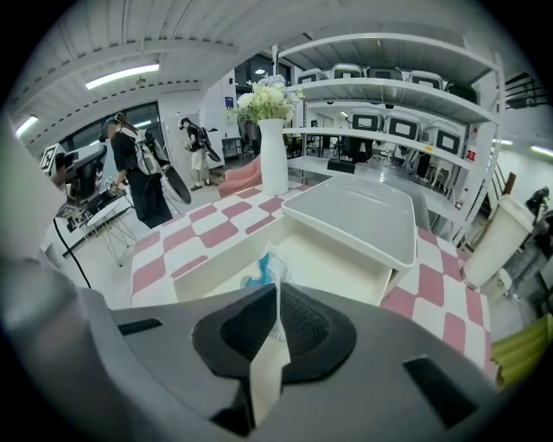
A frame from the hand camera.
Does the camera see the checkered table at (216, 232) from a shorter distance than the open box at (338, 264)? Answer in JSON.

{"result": false}

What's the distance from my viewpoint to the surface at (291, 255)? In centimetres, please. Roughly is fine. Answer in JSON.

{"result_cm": 21}

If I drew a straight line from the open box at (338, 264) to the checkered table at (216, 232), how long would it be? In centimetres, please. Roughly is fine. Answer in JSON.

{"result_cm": 27}

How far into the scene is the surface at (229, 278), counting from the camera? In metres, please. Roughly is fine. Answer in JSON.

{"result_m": 0.19}

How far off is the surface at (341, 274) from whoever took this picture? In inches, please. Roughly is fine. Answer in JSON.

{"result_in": 7}

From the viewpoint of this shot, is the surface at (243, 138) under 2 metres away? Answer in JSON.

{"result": false}

